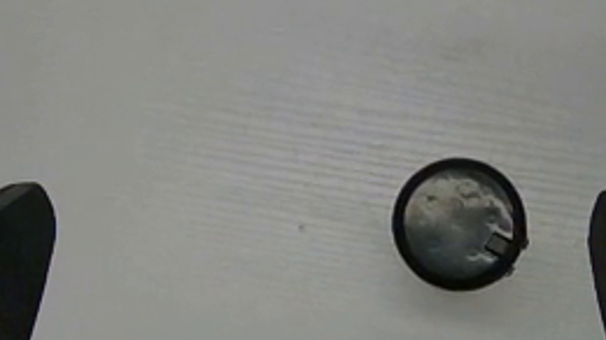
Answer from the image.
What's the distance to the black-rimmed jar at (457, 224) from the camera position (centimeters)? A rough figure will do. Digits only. 27
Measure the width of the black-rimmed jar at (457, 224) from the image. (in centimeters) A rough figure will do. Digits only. 4
